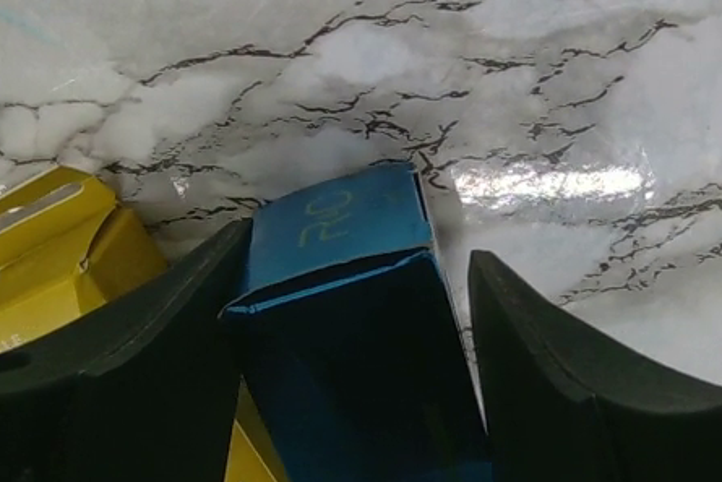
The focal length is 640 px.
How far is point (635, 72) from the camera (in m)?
0.15
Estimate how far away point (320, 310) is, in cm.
11.1
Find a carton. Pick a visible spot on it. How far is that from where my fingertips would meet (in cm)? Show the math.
Where the fingertips would meet: at (364, 266), depth ~ 14.9 cm
Carton: at (343, 323), depth ~ 11.2 cm
Forward = object depth - fingertip depth = 11.2 - 14.9 = -3.7 cm
Right of the fingertips ~ -0.2 cm
Down from the fingertips ~ 0.6 cm
Total distance = sqrt(forward**2 + right**2 + down**2) = sqrt((-3.7)**2 + (-0.2)**2 + 0.6**2) = 3.8 cm
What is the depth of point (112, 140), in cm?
14.4
